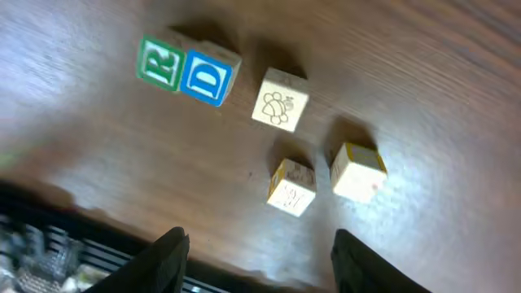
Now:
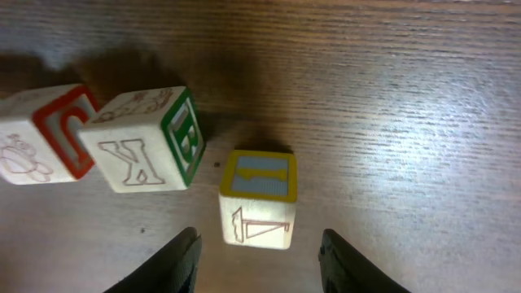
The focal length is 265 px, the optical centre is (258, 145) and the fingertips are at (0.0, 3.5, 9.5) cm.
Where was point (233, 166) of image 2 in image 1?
[348, 148]
